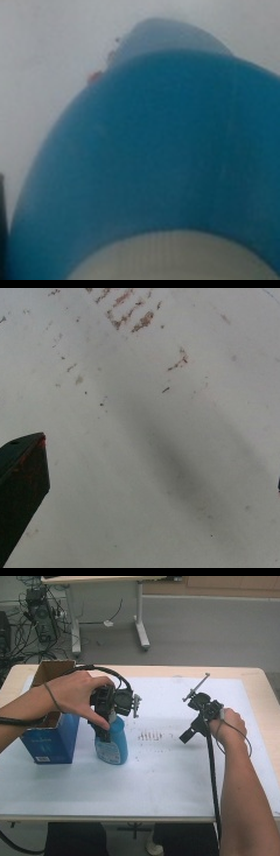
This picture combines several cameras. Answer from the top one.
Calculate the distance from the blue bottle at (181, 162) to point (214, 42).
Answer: About 15.9 cm.
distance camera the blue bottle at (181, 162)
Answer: 7.2 cm from the camera.
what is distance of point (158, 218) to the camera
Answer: I'd say 7.0 cm.
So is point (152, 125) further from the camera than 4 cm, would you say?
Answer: yes
